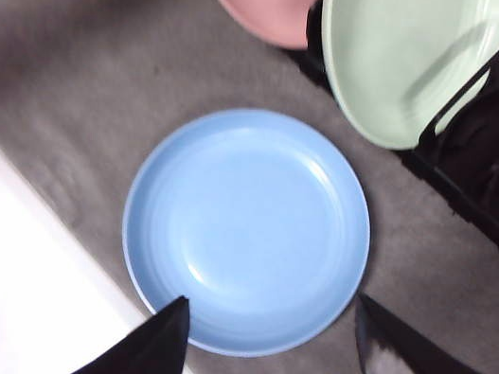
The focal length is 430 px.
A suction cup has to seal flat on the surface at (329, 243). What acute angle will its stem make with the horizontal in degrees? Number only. 78
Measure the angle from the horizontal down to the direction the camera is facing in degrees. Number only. 74
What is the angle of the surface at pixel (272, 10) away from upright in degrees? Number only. 62
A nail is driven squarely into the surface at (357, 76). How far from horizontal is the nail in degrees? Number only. 41
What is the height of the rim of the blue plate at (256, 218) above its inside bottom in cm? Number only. 2.1
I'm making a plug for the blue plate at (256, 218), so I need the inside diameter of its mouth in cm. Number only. 18.8
